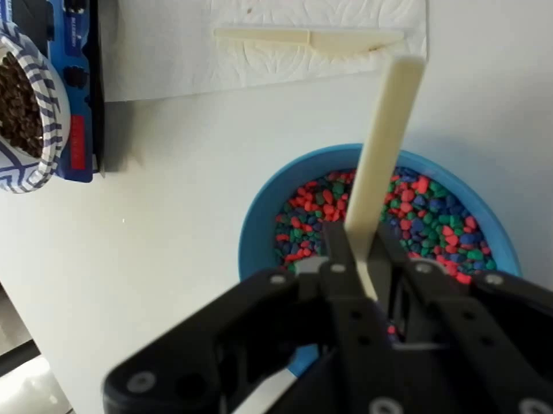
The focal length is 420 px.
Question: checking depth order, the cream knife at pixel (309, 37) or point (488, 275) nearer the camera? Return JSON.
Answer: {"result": "point (488, 275)"}

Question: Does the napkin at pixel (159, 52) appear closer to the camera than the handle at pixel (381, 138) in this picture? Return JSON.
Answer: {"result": false}

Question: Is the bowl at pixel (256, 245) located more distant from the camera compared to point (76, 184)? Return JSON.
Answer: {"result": false}

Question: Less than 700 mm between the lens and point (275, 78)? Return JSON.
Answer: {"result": true}

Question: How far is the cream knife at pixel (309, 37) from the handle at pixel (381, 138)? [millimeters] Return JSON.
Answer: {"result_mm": 187}

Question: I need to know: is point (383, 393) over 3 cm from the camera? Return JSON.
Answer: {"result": true}

